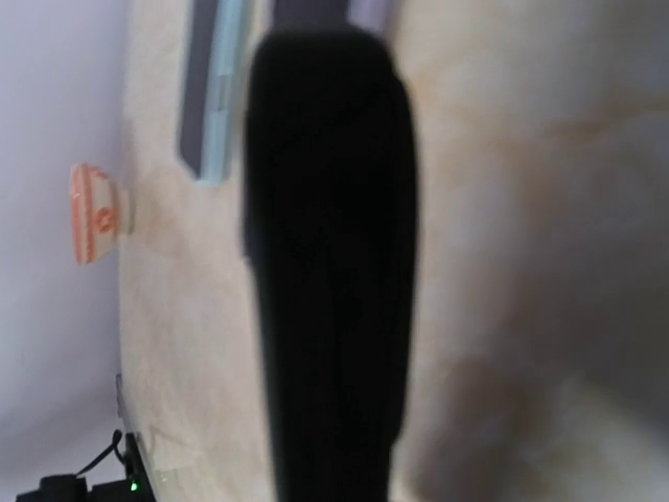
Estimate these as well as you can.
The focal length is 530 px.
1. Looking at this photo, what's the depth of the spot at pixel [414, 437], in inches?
6.2 inches.
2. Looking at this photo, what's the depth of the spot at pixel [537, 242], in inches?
4.6 inches.
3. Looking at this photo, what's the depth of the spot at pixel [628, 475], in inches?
3.7 inches.
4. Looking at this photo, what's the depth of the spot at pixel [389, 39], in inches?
6.2 inches.
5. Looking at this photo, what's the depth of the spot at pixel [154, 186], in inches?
18.0 inches.
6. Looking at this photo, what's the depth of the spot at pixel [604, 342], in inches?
4.0 inches.
